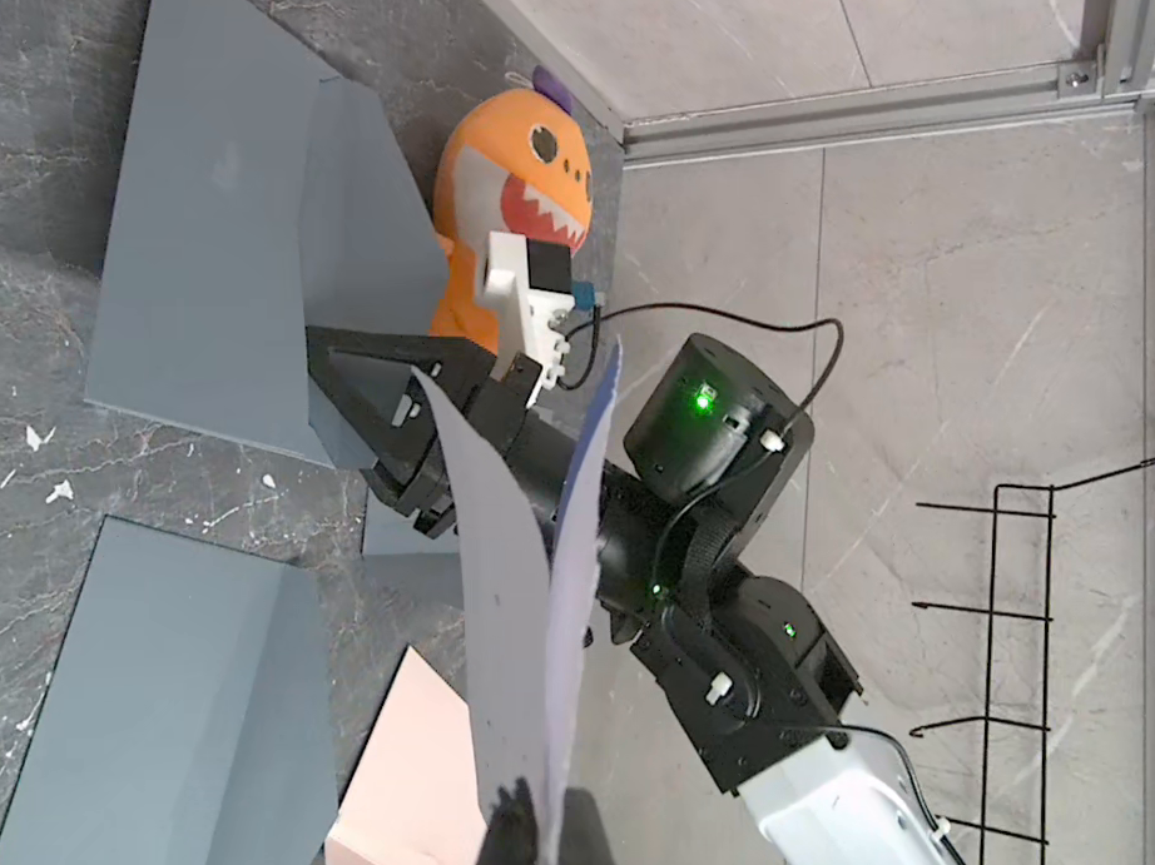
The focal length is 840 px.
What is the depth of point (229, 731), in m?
0.428
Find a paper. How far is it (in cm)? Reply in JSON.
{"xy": [407, 834], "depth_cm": 55.3}
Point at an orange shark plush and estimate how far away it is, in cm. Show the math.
Position in the image: (515, 177)
Edges: (433, 218), (590, 220)
Apparent span = sqrt((590 - 433)^2 + (220 - 218)^2) = 157 px
True span ≈ 10.2 cm
Distance from the camera = focal length * true span / apparent span = 840 * 10.2 / 157 = 54.6 cm
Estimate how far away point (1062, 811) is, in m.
0.632
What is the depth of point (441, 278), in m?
0.521
